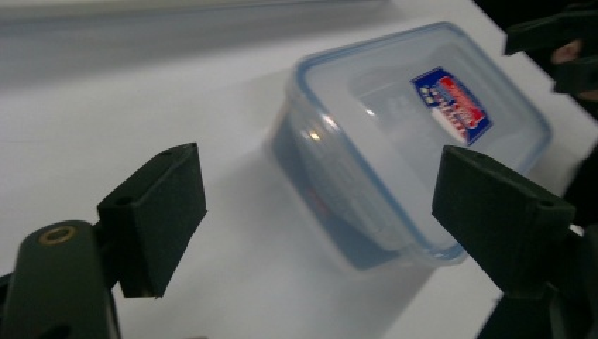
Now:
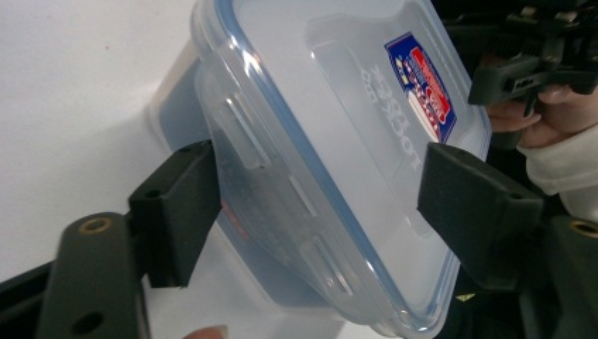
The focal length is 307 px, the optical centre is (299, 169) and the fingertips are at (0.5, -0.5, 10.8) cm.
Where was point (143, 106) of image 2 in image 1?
[261, 141]
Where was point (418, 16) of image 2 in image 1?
[452, 53]
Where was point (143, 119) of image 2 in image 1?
[261, 150]
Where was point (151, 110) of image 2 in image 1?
[266, 144]
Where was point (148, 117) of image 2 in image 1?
[264, 149]
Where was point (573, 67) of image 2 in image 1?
out of view
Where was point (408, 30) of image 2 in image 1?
[437, 66]
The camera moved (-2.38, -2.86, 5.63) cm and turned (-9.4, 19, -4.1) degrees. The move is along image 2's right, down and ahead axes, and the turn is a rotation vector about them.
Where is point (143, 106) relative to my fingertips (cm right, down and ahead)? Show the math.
In image 1: (261, 141)
Lens distortion: small
With the camera's turn undone = (261, 141) rotated by (9.4, -19, 4.1) degrees = (150, 76)
Disparity in y = 76 − 106 = -30 px
Pixels from centre = 76 − 169 = -93 px
Depth = (focal length × move down − pixels from centre × move ahead) ÷ disparity = (307 × (-2.86) − (-93) × 5.63) ÷ (-30) = (-878.02 − (-523.59)) ÷ (-30) = -354.43 ÷ (-30) = 11.8 cm
Right of the camera = (x − centre x) × depth ÷ focal length = (143 − 299) × 11.8 ÷ 307 = -6.0 cm
Down from the camera = (y − centre y) × depth ÷ focal length = (106 − 169) × 11.8 ÷ 307 = -2.4 cm
From the fingertips = (right, down, depth) − fingertips = (-6.0, -2.4, 11.8) − (0.5, -0.5, 10.8) = (-6.5, -1.9, 1.0) cm
Is that point where the fingertips would close? no
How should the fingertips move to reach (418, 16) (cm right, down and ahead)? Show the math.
In image 1: (452, 53)
Lens distortion: small
With the camera's turn undone = (452, 53) rotated by (9.4, -19, 4.1) degrees = (355, 15)
Disparity in x = 355 − 418 = -63 px
Pixels from centre = 355 − 299 = 56 px
Depth = (focal length × move right − pixels from centre × move ahead) ÷ disparity = (307 × (-2.38) − 56 × 5.63) ÷ (-63) = (-730.66 − 315.28) ÷ (-63) = -1045.94 ÷ (-63) = 16.6 cm
Right of the camera = (x − centre x) × depth ÷ focal length = (418 − 299) × 16.6 ÷ 307 = 6.4 cm
Down from the camera = (y − centre y) × depth ÷ focal length = (16 − 169) × 16.6 ÷ 307 = -8.3 cm
From the fingertips = (right, down, depth) − fingertips = (6.4, -8.3, 16.6) − (0.5, -0.5, 10.8) = (5.9, -7.8, 5.8) cm
Is that point where the fingertips would close? no
